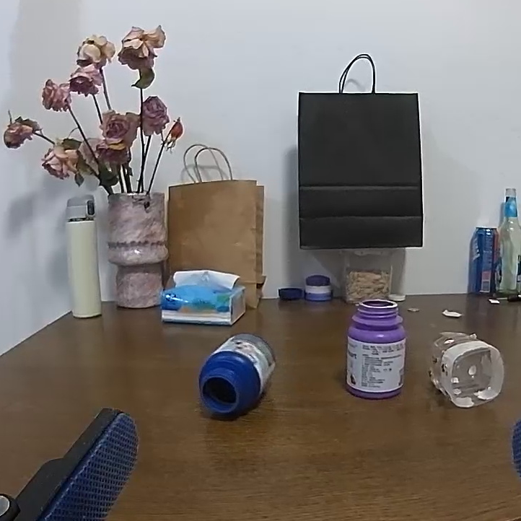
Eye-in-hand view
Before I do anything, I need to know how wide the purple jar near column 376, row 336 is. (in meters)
The purple jar near column 376, row 336: about 0.062 meters.
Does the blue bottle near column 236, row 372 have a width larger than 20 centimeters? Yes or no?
No.
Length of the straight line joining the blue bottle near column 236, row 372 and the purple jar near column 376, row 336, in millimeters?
149 millimeters or so.
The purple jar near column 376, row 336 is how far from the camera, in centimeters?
Roughly 45.8 centimeters from the viewpoint.
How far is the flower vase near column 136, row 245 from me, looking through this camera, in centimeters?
That's 84.1 centimeters.
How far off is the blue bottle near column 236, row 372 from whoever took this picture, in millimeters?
Close to 404 millimeters.
